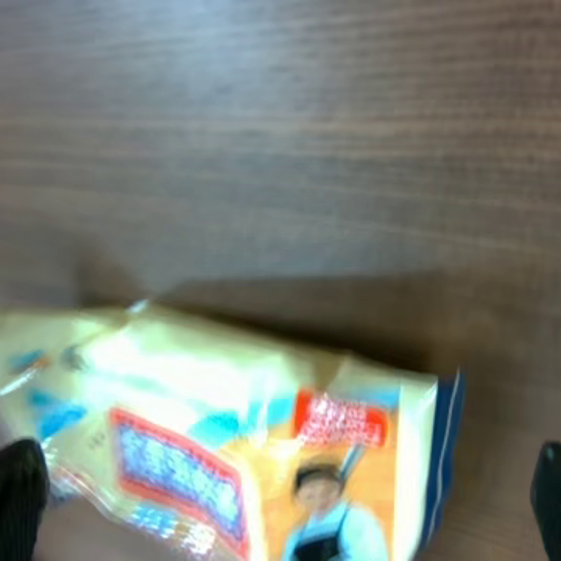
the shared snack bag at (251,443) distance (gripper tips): 2.4 in.
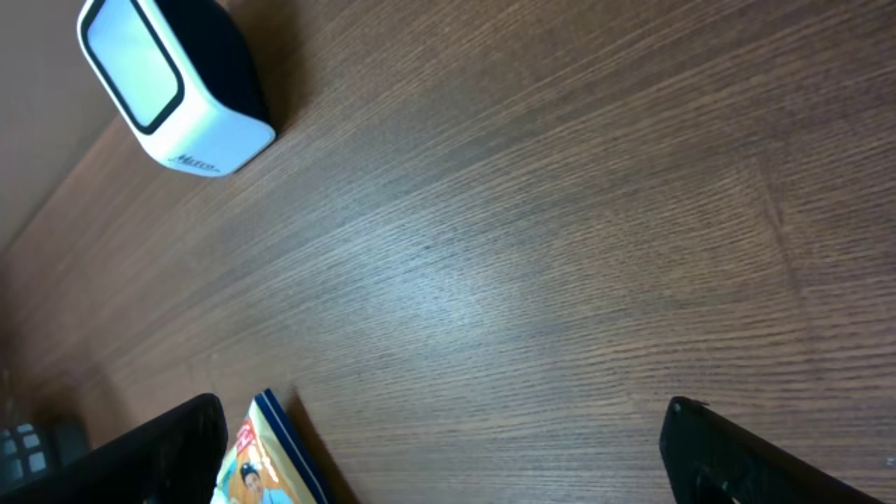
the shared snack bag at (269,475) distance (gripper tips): 11.8 in.
